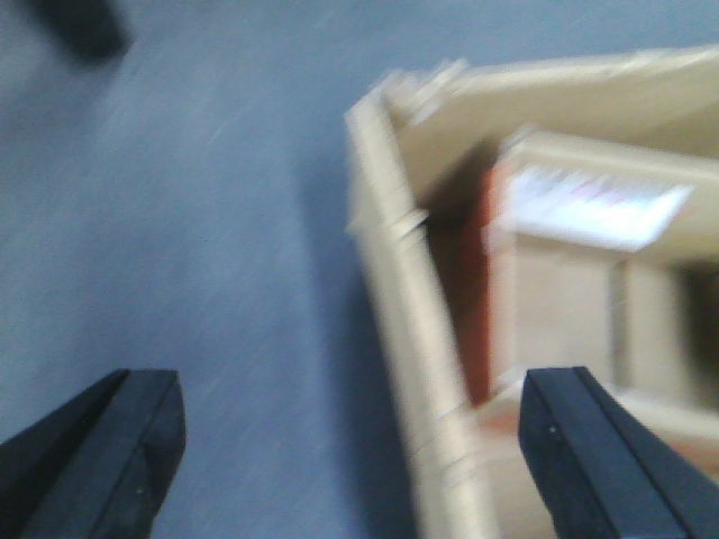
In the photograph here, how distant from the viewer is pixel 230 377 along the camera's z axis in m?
0.419

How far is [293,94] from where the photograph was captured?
52.0 cm

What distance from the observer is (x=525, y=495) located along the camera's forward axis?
1.111 feet

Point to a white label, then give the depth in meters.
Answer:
[590,207], 0.362 meters

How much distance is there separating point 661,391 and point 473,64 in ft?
1.085

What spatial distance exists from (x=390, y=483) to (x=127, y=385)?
31.6 cm

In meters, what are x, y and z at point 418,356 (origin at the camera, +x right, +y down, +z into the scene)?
(0.030, 0.046, 0.232)

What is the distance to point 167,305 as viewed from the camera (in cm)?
43.4

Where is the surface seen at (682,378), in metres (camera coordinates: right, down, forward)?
(0.242, 0.096, 0.404)

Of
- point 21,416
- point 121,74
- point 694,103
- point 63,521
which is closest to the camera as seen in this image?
point 63,521

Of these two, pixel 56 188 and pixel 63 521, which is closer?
pixel 63 521

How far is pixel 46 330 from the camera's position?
40.3 cm

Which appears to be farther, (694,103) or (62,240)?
(62,240)

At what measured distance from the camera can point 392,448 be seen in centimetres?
39.1

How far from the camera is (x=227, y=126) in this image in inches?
19.15

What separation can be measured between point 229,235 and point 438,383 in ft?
0.931

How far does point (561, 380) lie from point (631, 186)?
0.936 feet

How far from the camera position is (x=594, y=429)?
0.085m
